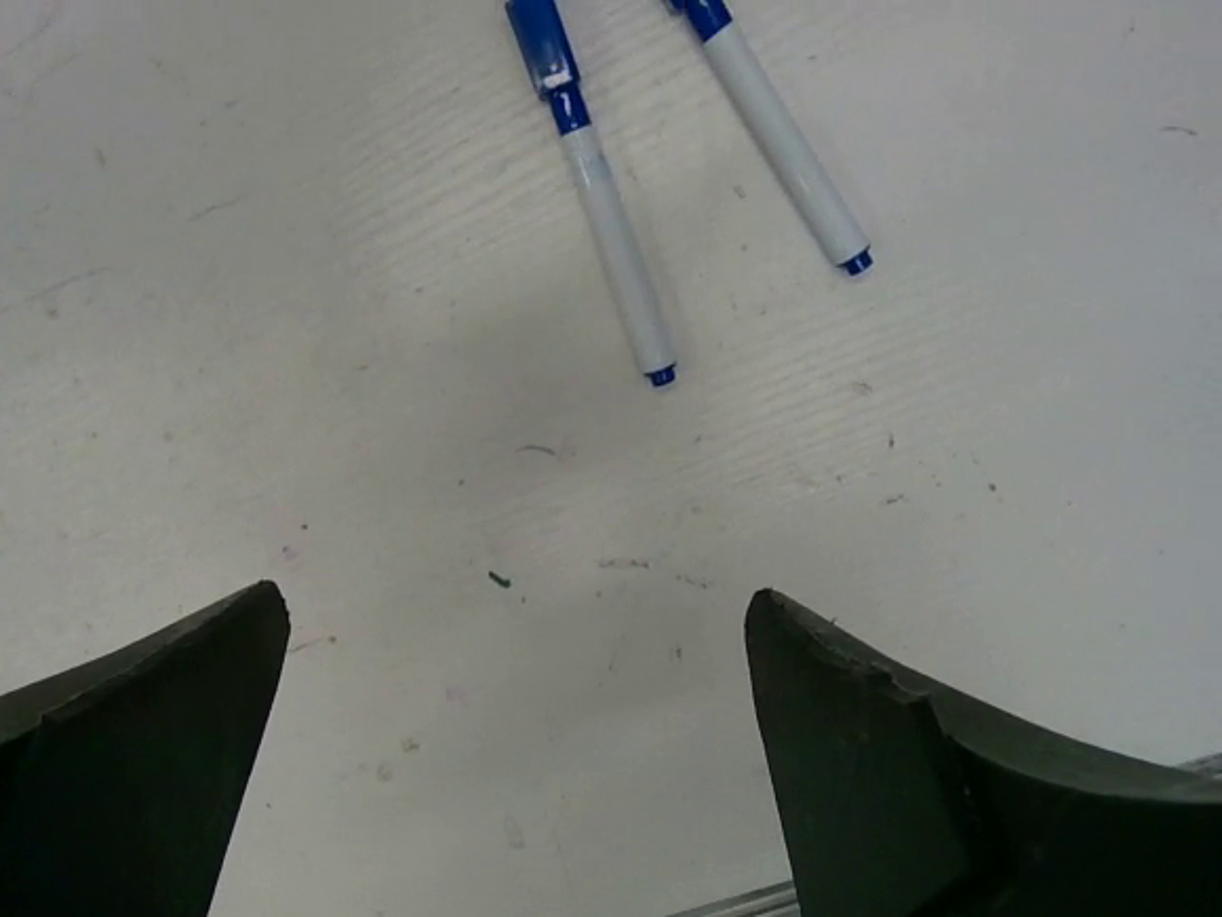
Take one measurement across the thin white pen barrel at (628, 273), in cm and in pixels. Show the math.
Real size ≈ 6.8 cm
Edge pixels: (578, 131), (662, 370)
Size in pixels = √((662 - 578)² + (370 - 131)²) = 253 px
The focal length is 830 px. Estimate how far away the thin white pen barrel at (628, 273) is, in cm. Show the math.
Distance = focal length · real size / size in pixels = 830 · 6.8 / 253 = 22.3 cm
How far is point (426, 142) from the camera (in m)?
0.222
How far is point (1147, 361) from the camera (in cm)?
23.2
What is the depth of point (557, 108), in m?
0.212
